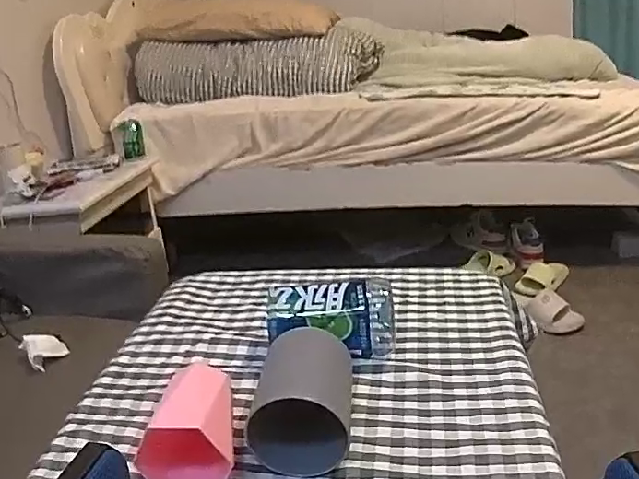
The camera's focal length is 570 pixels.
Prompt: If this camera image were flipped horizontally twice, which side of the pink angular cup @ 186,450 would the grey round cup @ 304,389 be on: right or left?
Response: Right.

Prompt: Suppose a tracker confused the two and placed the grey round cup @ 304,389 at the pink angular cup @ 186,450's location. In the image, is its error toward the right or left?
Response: Left.

